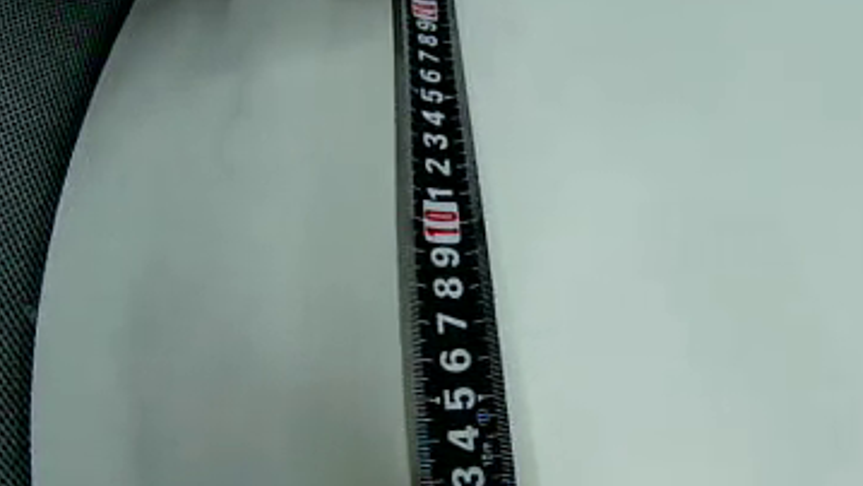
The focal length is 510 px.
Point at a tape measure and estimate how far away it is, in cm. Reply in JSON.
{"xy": [460, 422], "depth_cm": 12.2}
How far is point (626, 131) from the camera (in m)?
0.167
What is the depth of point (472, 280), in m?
0.135
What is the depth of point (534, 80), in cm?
17.3
